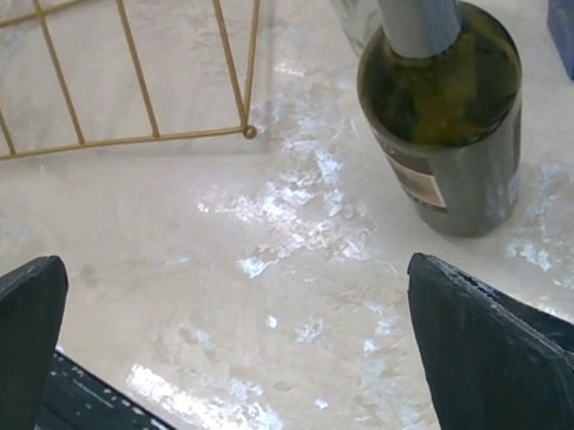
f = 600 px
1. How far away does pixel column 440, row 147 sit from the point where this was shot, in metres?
0.276 metres.
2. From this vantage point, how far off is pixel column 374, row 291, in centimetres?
44.9 centimetres.
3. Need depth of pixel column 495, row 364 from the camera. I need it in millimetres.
97 millimetres.
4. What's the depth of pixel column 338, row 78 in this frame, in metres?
0.508 metres.
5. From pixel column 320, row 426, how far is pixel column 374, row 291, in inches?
4.1 inches.
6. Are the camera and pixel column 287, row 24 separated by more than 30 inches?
No.
